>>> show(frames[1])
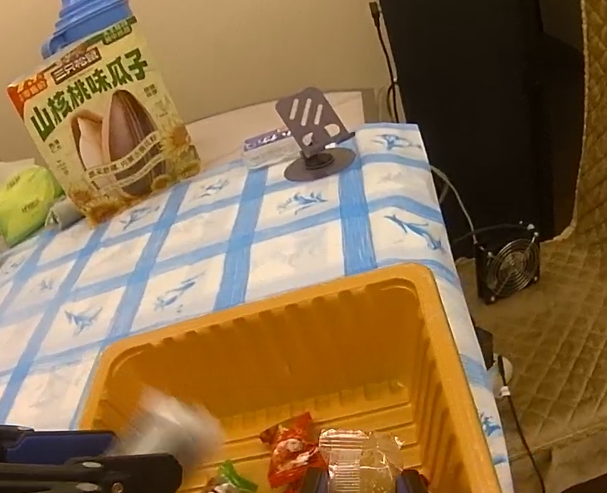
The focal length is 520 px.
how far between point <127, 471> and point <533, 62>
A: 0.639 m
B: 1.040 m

B: 1.040 m

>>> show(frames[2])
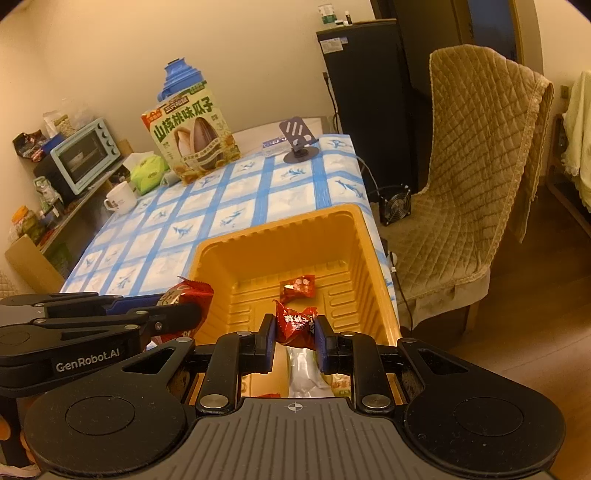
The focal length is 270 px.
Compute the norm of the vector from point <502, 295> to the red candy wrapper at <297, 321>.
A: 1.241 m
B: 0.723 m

A: 1.241 m

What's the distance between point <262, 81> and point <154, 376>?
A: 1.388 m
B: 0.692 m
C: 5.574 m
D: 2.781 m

A: 1.388 m

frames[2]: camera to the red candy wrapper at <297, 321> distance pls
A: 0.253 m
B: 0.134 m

B: 0.134 m

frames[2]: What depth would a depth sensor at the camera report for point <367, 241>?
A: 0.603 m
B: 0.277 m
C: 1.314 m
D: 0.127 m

B: 0.277 m

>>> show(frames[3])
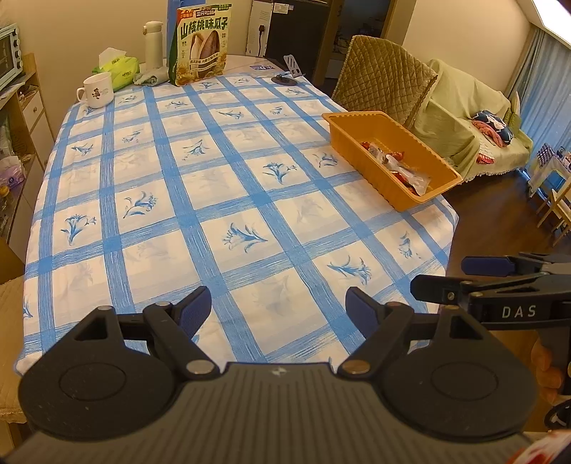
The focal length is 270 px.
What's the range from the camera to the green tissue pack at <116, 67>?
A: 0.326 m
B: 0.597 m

B: 0.597 m

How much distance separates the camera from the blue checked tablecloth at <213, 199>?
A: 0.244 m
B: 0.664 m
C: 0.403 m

C: 0.403 m

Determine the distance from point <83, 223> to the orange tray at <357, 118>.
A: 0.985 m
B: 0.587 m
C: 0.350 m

B: 0.587 m

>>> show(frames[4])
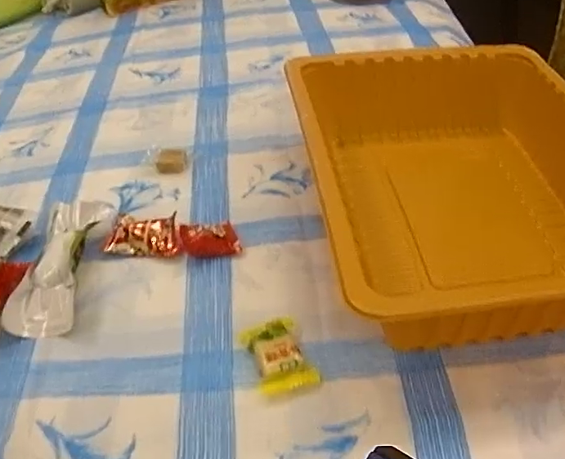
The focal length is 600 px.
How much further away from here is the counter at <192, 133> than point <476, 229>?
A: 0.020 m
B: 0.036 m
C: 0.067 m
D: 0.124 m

D: 0.124 m

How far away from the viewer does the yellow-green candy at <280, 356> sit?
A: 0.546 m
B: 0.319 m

B: 0.319 m

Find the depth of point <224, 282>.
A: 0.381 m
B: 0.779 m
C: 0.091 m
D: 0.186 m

A: 0.381 m

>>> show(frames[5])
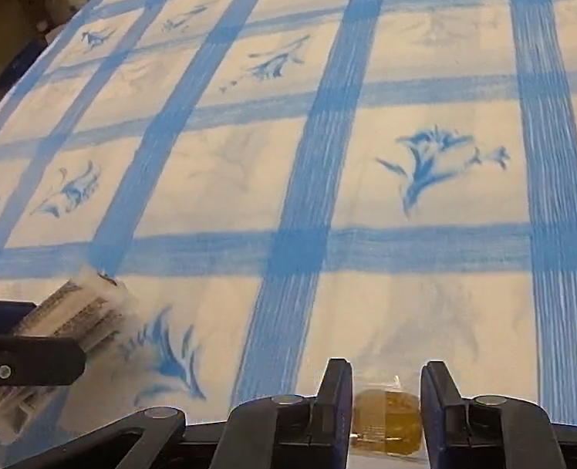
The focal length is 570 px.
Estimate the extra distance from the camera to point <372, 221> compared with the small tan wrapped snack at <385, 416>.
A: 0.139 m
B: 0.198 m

A: 0.139 m

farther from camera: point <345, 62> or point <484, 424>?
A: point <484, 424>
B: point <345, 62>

B: point <345, 62>

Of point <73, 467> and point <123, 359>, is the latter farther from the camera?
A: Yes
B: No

A: Yes

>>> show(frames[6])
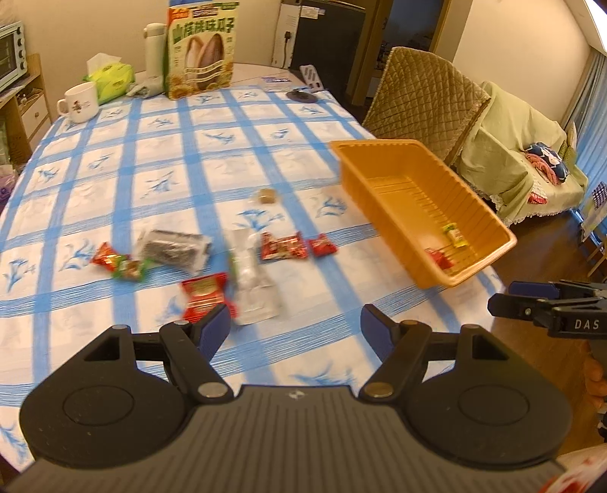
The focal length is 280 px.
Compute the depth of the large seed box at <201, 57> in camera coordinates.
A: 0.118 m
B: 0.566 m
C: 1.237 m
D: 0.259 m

B: 0.566 m

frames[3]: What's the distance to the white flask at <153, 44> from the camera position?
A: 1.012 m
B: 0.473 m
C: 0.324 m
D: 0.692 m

D: 0.692 m

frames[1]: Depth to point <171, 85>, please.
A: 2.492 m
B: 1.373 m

B: 1.373 m

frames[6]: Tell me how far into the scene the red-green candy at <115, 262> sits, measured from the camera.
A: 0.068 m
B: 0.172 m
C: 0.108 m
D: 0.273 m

D: 0.273 m

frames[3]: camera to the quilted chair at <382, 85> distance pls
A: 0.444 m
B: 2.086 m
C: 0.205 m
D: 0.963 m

D: 0.963 m

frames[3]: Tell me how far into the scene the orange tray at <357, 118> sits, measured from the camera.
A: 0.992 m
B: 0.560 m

B: 0.560 m

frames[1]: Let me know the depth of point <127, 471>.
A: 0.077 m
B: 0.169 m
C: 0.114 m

B: 0.169 m

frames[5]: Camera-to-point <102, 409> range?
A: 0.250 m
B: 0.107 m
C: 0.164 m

A: 0.250 m

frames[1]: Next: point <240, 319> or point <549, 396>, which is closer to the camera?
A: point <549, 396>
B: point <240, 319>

B: point <240, 319>

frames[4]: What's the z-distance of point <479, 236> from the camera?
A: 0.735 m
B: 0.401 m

B: 0.401 m

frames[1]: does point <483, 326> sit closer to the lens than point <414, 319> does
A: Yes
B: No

B: No

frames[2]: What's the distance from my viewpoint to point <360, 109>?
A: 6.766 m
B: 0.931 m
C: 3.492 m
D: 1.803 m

B: 0.931 m

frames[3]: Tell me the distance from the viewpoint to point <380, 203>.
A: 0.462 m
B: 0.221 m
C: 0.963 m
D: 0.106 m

A: 0.462 m

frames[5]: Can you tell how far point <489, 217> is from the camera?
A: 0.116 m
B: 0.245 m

B: 0.245 m

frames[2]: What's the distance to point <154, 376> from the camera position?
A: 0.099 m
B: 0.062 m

B: 0.062 m

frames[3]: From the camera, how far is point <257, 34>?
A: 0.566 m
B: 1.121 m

B: 1.121 m

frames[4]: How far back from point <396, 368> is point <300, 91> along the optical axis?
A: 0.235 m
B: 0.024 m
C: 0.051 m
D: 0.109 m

D: 0.109 m

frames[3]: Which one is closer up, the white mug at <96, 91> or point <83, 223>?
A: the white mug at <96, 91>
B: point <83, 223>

B: point <83, 223>

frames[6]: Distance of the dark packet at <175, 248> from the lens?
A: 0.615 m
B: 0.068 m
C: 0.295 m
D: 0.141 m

C: 0.295 m

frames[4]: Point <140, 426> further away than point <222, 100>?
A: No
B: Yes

A: No

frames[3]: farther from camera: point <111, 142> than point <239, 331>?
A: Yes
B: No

A: Yes

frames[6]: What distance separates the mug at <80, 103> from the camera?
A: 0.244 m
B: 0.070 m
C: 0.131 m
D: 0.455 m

D: 0.455 m

